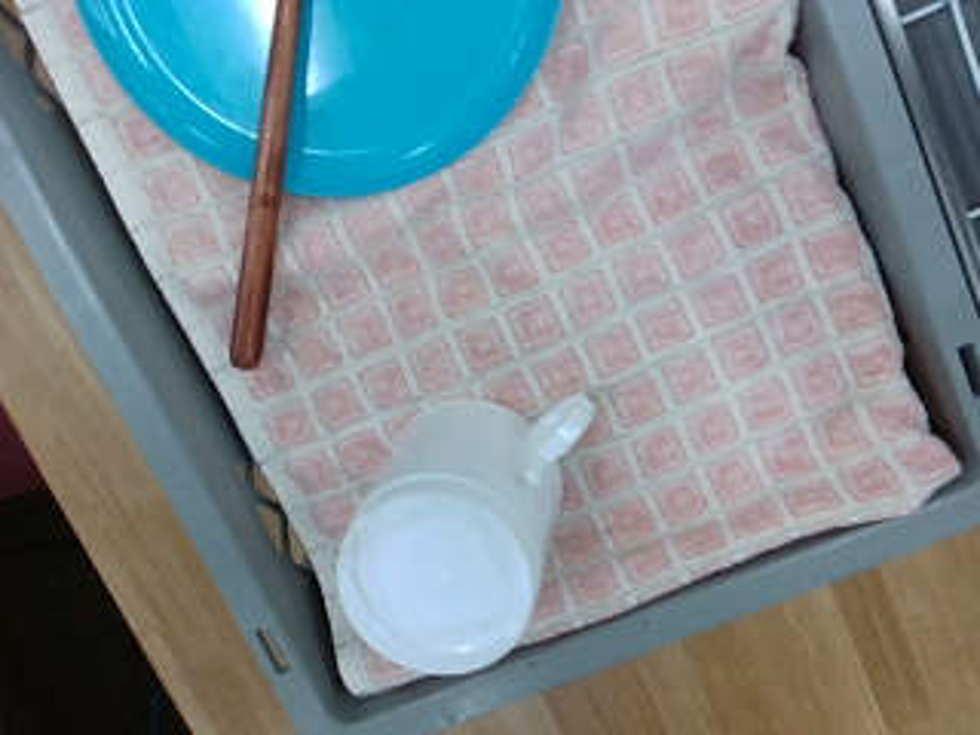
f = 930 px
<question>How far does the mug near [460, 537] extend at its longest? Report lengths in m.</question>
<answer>~0.103 m.</answer>
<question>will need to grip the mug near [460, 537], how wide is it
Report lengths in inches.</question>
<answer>~2.4 in.</answer>
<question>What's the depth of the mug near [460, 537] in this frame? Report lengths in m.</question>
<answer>~0.301 m.</answer>
